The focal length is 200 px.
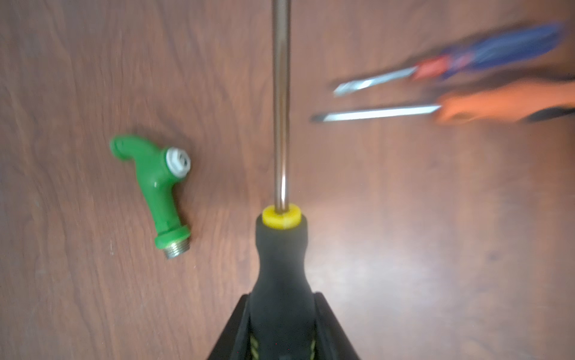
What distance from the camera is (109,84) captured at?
0.189m

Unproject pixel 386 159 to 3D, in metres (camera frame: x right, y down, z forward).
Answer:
(0.091, -0.020, 0.179)

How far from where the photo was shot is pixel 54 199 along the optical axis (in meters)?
0.199

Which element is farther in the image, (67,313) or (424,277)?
(67,313)

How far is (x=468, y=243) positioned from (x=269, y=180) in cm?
18.6

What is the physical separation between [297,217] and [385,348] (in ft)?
0.627

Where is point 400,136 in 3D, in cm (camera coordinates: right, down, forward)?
(10.2, -3.9, 17.7)

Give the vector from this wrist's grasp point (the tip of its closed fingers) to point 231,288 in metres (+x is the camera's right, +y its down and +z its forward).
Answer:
(-0.051, 0.043, 0.098)

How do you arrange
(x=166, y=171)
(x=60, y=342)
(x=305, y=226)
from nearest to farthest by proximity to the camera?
(x=305, y=226) < (x=166, y=171) < (x=60, y=342)

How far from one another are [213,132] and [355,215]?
149 mm

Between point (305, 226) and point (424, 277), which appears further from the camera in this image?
point (424, 277)

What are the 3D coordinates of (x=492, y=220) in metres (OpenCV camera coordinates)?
(0.183, 0.031, 0.176)

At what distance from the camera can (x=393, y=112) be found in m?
0.176

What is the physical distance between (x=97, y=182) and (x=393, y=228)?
0.283 m

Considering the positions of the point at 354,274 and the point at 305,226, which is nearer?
the point at 305,226

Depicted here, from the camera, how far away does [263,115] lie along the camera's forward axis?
0.182 metres

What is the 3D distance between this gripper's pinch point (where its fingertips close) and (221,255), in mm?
114

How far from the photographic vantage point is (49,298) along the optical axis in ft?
0.673

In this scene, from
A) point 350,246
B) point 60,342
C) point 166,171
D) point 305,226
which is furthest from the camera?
point 60,342

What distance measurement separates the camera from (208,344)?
0.198 metres

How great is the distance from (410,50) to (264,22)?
0.421 feet

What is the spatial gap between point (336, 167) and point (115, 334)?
26.9cm

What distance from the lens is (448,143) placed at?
0.573ft

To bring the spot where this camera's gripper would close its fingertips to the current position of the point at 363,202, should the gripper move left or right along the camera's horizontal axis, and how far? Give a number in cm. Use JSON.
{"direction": "right", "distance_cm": 7.1}

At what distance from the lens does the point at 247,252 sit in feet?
0.624

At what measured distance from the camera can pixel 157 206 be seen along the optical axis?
0.171 meters

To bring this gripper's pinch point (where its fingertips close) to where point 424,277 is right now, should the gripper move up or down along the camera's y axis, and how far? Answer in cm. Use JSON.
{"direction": "down", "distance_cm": 3.0}
